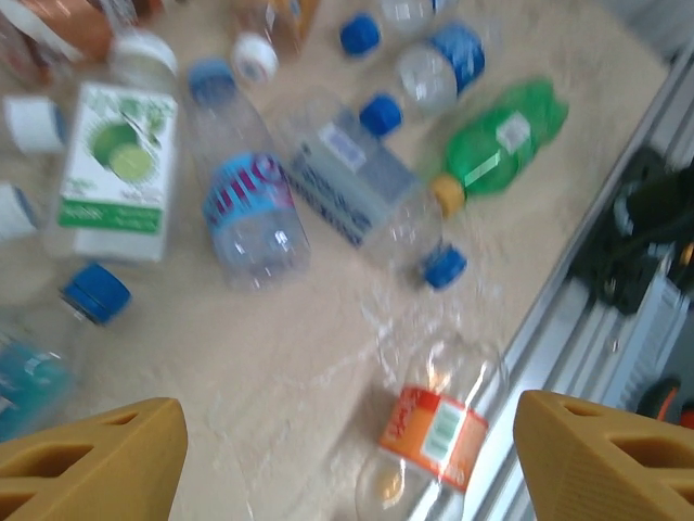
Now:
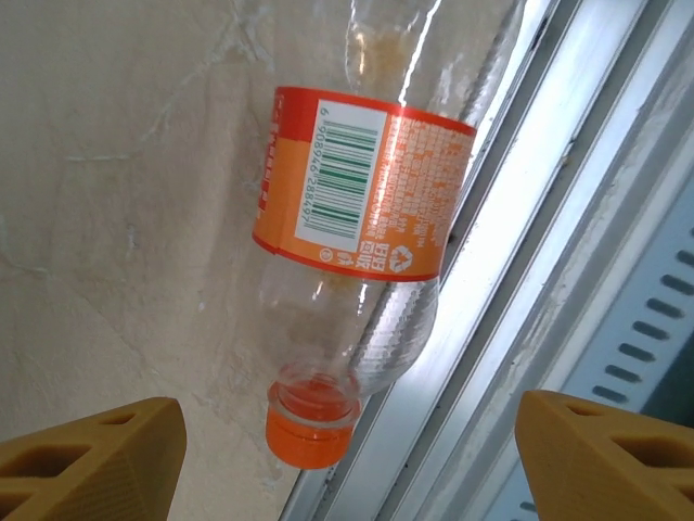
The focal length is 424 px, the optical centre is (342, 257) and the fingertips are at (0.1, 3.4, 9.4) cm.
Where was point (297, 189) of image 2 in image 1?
[424, 432]
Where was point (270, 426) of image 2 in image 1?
out of view
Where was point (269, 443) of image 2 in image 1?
out of view
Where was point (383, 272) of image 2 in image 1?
[453, 482]
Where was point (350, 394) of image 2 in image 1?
out of view
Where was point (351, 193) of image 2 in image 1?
[446, 440]
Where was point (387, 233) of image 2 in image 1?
[458, 463]
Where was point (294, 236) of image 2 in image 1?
[419, 452]
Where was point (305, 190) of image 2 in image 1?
[428, 433]
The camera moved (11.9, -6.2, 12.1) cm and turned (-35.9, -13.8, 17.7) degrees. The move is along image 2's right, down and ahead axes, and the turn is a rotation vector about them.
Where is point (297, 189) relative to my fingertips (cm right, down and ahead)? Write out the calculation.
In image 1: (424, 432)
Lens distortion: small
With the camera's turn undone = (424, 432) rotated by (35.9, 13.8, -17.7) degrees = (545, 109)
Parallax in x = 545 - 297 = 248 px
Pixels from centre = 545 - 342 = 203 px
Depth = (focal length * move right - pixels from centre * move ahead) / parallax = (424 * 11.9 - 203 * 12.1) / 248 = (5045.6 - 2456.3) / 248 = 2589.3 / 248 = 10.4 cm
Right of the camera = (x - centre x) * depth / focal length = (297 - 342) * 10.4 / 424 = -1.1 cm
Down from the camera = (y - centre y) * depth / focal length = (189 - 257) * 10.4 / 424 = -1.7 cm
Offset = (right, down, depth) - fingertips = (-1.1, -1.7, 10.4) - (0.1, 3.4, 9.4) = (-1.2, -5.1, 1.0) cm
Between the fingers? no
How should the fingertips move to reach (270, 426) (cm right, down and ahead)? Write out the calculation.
In image 1: out of view, so can't triangulate
Depth ≈ 13.9 cm
Right of the camera = (x - centre x) * depth / focal length = (270 - 342) * 13.9 / 424 = -2.4 cm
Down from the camera = (y - centre y) * depth / focal length = (426 - 257) * 13.9 / 424 = 5.5 cm
Offset = (right, down, depth) - fingertips = (-2.4, 5.5, 13.9) - (0.1, 3.4, 9.4) = (-2.5, 2.1, 4.5) cm
Between the fingers? no
